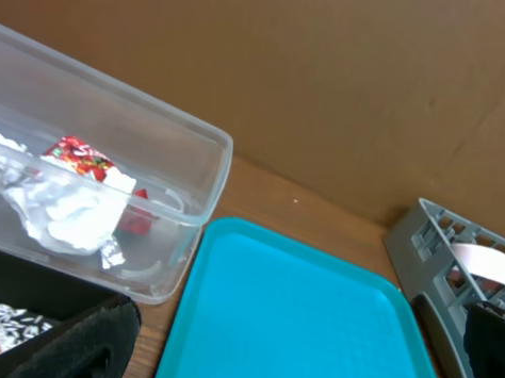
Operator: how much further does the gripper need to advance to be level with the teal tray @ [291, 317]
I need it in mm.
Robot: 212 mm
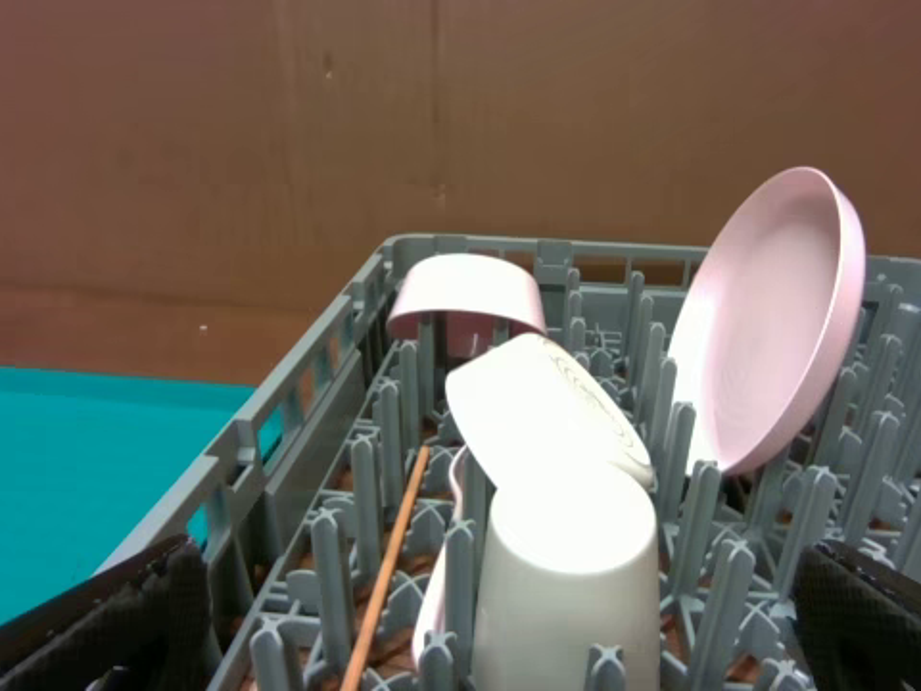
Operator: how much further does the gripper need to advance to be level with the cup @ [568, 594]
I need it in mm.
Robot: 72 mm
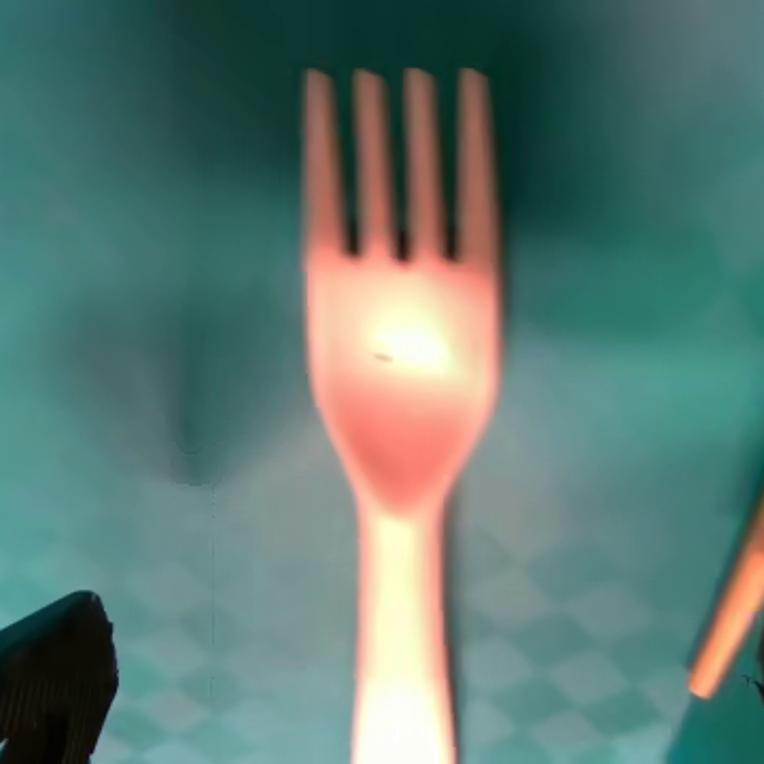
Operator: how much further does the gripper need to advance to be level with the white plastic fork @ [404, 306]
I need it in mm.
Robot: 14 mm
